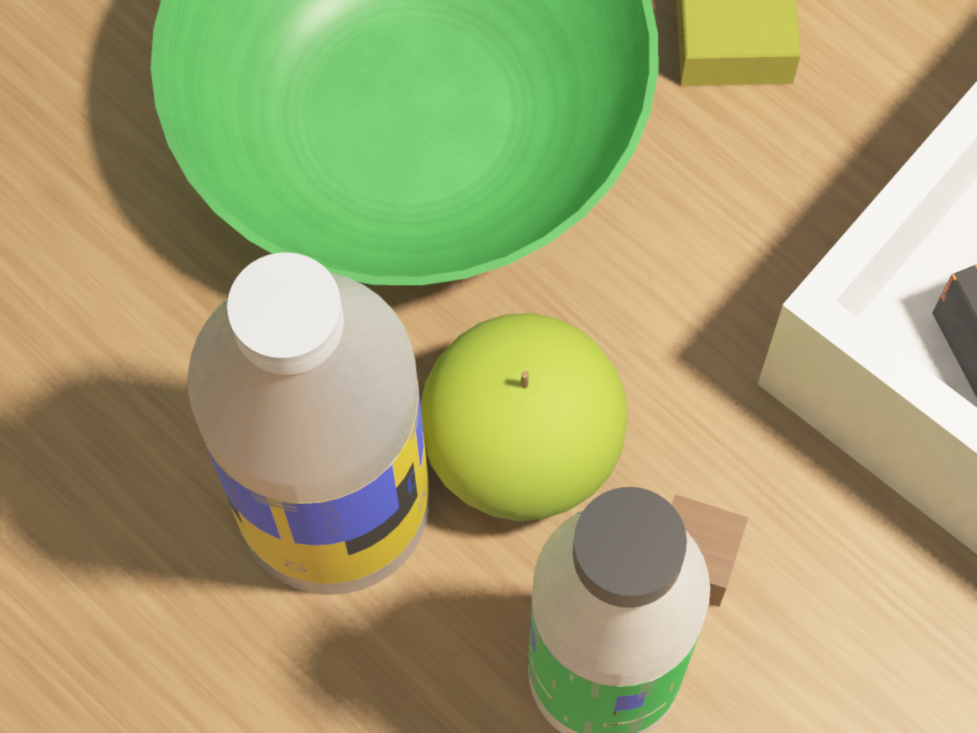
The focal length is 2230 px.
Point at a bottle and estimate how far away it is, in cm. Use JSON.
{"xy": [313, 424], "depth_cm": 61.8}
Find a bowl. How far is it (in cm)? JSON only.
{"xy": [404, 123], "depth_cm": 80.7}
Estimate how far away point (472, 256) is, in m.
0.766
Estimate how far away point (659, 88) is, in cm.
81.6
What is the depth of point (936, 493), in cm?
73.8
